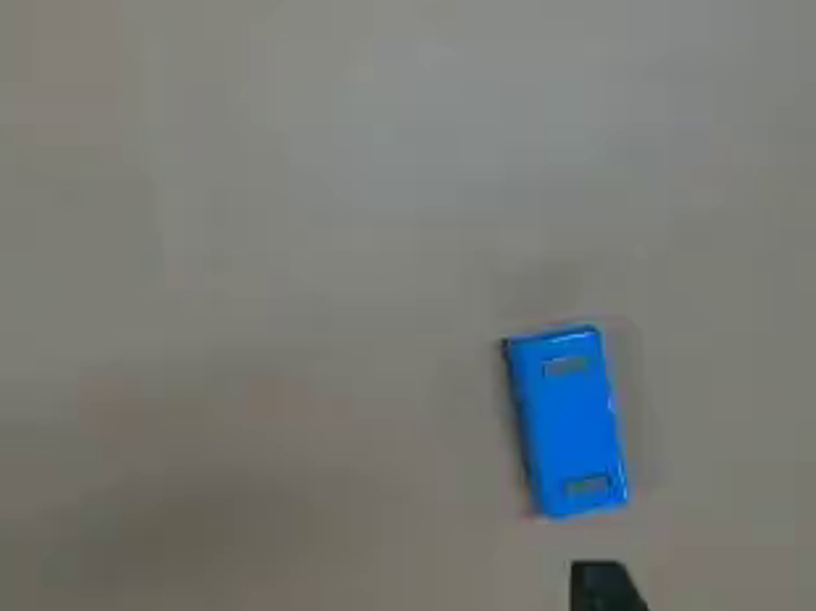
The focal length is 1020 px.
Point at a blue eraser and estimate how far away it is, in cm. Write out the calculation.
Location: (556, 367)
Endpoints: (550, 330), (584, 508)
Size in the image = √((584 − 550)² + (508 − 330)²) = 181 px
Real size ≈ 11.0 cm
Distance from the camera = focal length × real size ÷ size in the image = 1020 × 11.0 ÷ 181 = 62.0 cm
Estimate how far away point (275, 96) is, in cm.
63.1
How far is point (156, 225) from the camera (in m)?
0.630
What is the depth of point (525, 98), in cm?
63.3
